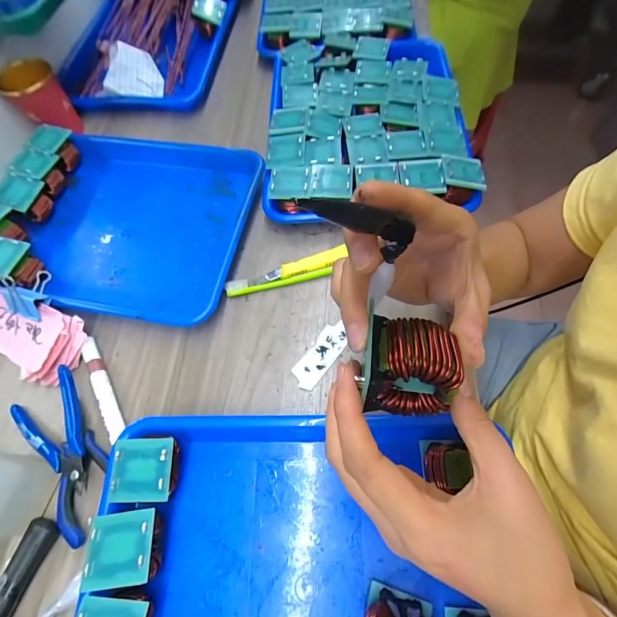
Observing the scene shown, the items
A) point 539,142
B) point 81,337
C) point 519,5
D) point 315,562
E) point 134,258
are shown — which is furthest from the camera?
point 539,142

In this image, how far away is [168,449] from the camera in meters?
0.27

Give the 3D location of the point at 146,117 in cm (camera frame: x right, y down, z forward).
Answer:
(-27.1, -32.0, 58.1)

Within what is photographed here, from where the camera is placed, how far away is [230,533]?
0.29 m

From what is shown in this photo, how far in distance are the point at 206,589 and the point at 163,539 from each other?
0.165 feet

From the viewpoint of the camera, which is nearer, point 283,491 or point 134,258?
point 283,491

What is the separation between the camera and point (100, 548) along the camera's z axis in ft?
0.82

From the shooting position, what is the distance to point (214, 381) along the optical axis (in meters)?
0.35

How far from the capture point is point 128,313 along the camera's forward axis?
357mm

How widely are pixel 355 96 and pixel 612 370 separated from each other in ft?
1.33

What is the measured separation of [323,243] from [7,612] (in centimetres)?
42.5

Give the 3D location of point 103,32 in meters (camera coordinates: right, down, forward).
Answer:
(-0.376, -0.506, 0.638)

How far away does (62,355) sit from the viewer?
13.76 inches

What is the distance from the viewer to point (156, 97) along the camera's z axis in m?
0.53

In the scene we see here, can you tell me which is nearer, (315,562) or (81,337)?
(315,562)

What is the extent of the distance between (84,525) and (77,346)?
0.16 meters

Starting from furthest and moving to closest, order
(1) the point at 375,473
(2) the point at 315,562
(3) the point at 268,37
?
1. (3) the point at 268,37
2. (2) the point at 315,562
3. (1) the point at 375,473

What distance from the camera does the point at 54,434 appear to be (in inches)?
13.47

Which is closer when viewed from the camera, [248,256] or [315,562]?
[315,562]

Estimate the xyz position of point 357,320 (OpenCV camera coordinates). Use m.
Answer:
(0.023, 0.006, 0.162)

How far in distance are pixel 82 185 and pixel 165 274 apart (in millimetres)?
214

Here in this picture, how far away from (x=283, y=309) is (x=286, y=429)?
0.421 feet

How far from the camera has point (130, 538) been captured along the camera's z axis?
253 mm
